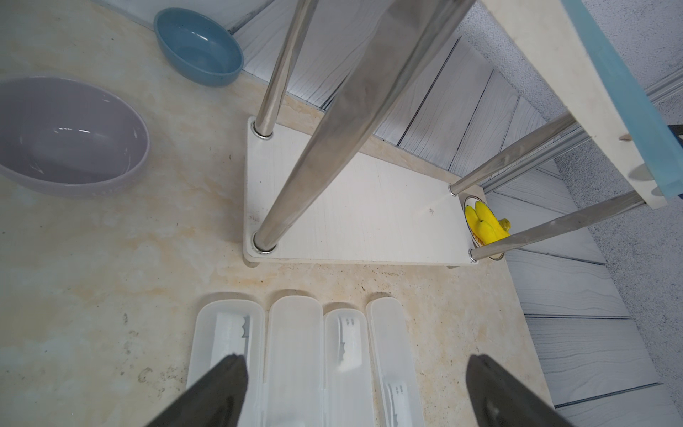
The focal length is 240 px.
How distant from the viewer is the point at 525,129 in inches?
27.88

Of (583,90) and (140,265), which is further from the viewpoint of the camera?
(140,265)

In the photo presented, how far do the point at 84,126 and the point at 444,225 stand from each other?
0.56 m

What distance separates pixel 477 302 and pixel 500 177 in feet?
1.56

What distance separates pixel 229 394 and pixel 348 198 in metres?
0.32

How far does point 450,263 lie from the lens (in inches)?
19.00

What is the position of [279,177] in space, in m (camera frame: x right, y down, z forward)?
(-0.097, -0.062, 0.329)

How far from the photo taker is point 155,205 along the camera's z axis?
290mm

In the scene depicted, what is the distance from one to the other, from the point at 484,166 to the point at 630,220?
0.44 metres

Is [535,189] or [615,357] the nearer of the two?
[615,357]

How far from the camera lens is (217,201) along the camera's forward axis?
333 millimetres

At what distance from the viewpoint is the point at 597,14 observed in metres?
0.44

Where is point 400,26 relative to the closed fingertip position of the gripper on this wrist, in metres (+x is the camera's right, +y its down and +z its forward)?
(0.021, -0.128, 0.004)

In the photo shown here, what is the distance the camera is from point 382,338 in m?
0.39

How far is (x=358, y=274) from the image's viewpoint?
42.6 centimetres

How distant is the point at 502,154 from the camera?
1.622 ft

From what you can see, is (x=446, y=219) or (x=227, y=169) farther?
(x=446, y=219)

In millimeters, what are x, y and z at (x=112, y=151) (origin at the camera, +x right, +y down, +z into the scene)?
(-267, -78, 268)

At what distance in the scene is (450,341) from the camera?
494 mm

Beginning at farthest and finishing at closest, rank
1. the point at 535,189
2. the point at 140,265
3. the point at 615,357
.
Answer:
the point at 535,189, the point at 615,357, the point at 140,265

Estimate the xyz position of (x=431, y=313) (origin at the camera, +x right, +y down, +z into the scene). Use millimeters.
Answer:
(168, 168, 493)

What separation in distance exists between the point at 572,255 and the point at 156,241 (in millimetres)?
960

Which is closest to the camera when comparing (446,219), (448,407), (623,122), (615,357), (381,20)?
(381,20)

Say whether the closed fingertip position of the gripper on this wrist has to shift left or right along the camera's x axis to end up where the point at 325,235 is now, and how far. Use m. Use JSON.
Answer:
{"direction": "left", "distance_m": 0.035}

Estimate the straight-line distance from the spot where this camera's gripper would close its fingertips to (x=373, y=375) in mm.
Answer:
329

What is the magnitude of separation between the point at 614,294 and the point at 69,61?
1.13m

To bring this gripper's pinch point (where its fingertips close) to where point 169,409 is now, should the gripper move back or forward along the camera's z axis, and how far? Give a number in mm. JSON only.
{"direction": "back", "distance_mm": 29}
